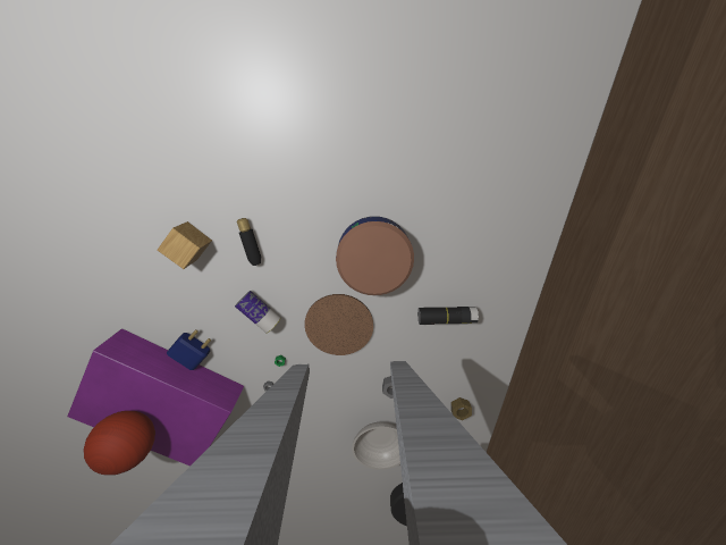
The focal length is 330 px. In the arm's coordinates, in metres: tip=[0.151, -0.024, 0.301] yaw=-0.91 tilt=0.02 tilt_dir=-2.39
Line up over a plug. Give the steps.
Plug: at (248, 242)
Spot straight below the gripper: (356, 242)
Gap right in the picture ≈ -0.121 m
Gap up in the picture ≈ -0.001 m
Picture right, in the arm's axes = (cos(yaw), sin(yaw)) = (cos(-0.91), sin(-0.91)) = (0.614, -0.790)
Picture up, in the arm's axes = (-sin(yaw), cos(yaw)) = (0.790, 0.614)
Move = gap right × picture right + gap up × picture up = -0.121 × (0.614, -0.790) + (-0.001) × (0.790, 0.614) = (-0.075, 0.095) m
Target = tip + move = (0.151, -0.024) + (-0.075, 0.095) = (0.076, 0.071) m
Distance to move = √((-0.075)² + 0.095²) = 0.121 m
Lined up already (within 0.02 m)? 0.121 ≥ 0.02, so no
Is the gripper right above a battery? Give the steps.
Battery: at (447, 315)
Spot straight below the gripper: (356, 242)
Gap right in the picture ≈ 0.103 m
Gap up in the picture ≈ -0.099 m
Picture right, in the arm's axes = (cos(yaw), sin(yaw)) = (cos(-0.91), sin(-0.91)) = (0.614, -0.790)
Picture up, in the arm's axes = (-sin(yaw), cos(yaw)) = (0.790, 0.614)
Move = gap right × picture right + gap up × picture up = 0.103 × (0.614, -0.790) + (-0.099) × (0.790, 0.614) = (-0.015, -0.142) m
Target = tip + move = (0.151, -0.024) + (-0.015, -0.142) = (0.136, -0.166) m
Distance to move = √((-0.015)² + (-0.142)²) = 0.143 m
Lined up (within 0.02 m)? 0.143 ≥ 0.02, so no
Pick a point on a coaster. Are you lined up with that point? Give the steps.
Coaster: at (338, 324)
Spot straight below the gripper: (356, 242)
Gap right in the picture ≈ -0.030 m
Gap up in the picture ≈ -0.115 m
Picture right, in the arm's axes = (cos(yaw), sin(yaw)) = (cos(-0.91), sin(-0.91)) = (0.614, -0.790)
Picture up, in the arm's axes = (-sin(yaw), cos(yaw)) = (0.790, 0.614)
Move = gap right × picture right + gap up × picture up = -0.030 × (0.614, -0.790) + (-0.115) × (0.790, 0.614) = (-0.109, -0.047) m
Target = tip + move = (0.151, -0.024) + (-0.109, -0.047) = (0.042, -0.071) m
Distance to move = √((-0.109)² + (-0.047)²) = 0.119 m
Lined up (within 0.02 m)? 0.119 ≥ 0.02, so no
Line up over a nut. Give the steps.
Nut: at (278, 362)
Spot straight below the gripper: (356, 242)
Gap right in the picture ≈ -0.114 m
Gap up in the picture ≈ -0.170 m
Picture right, in the arm's axes = (cos(yaw), sin(yaw)) = (cos(-0.91), sin(-0.91)) = (0.614, -0.790)
Picture up, in the arm's axes = (-sin(yaw), cos(yaw)) = (0.790, 0.614)
Move = gap right × picture right + gap up × picture up = -0.114 × (0.614, -0.790) + (-0.170) × (0.790, 0.614) = (-0.204, -0.014) m
Target = tip + move = (0.151, -0.024) + (-0.204, -0.014) = (-0.053, -0.038) m
Distance to move = √((-0.204)² + (-0.014)²) = 0.204 m
Lined up already (within 0.02 m)? 0.204 ≥ 0.02, so no
